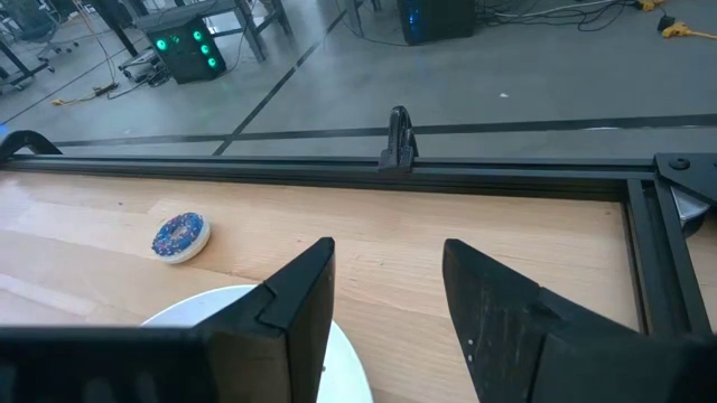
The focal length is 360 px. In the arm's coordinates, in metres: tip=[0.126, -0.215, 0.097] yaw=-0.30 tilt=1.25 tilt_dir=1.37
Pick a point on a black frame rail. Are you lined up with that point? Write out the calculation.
Black frame rail: pixel (335, 168)
Spot straight below the gripper: (442, 402)
Offset right in the image ≈ -0.057 m
Offset up in the image ≈ 0.190 m
Image right, in the arm's axes = (cos(yaw), sin(yaw)) = (cos(-0.30), sin(-0.30)) = (0.955, -0.296)
Image up, in the arm's axes = (-sin(yaw), cos(yaw)) = (0.296, 0.955)
Move = offset right × image right + offset up × image up = -0.057 × (0.955, -0.296) + 0.190 × (0.296, 0.955) = (0.002, 0.198) m
Goal = tip + move = (0.126, -0.215) + (0.002, 0.198) = (0.128, -0.017) m
Length of the move = √(0.002² + 0.198²) = 0.198 m
Lined up (within 0.02 m)? 0.198 ≥ 0.02, so no
